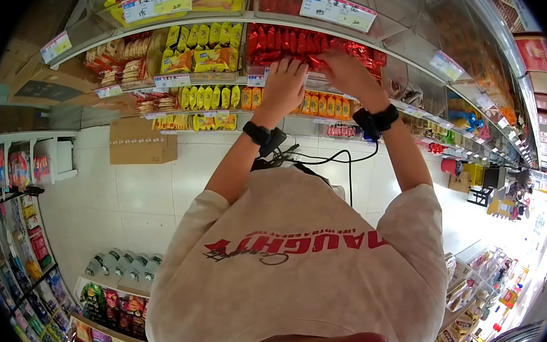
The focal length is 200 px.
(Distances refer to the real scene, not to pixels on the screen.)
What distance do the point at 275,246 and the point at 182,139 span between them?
137.2 cm

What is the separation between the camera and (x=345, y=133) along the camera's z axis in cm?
117.4

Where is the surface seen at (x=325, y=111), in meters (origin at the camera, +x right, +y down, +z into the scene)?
(0.220, -0.258, 0.803)

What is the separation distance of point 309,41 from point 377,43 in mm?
207

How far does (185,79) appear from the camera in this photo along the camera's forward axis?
0.446m

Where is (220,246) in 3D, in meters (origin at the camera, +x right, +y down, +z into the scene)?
(-0.083, 0.117, 0.285)

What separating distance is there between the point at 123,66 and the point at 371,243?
759mm

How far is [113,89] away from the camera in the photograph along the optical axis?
40.4 cm

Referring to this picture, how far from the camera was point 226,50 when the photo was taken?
459 millimetres

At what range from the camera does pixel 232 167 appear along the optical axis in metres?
0.391

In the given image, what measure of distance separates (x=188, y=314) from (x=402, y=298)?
0.247 m

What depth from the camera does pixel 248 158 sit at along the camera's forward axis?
1.339 ft

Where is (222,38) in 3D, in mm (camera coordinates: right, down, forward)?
(-148, -385, 465)

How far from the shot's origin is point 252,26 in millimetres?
415

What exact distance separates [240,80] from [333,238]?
494 millimetres

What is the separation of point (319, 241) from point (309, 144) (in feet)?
4.453

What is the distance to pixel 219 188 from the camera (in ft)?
1.282

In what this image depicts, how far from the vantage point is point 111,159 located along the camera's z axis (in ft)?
3.579
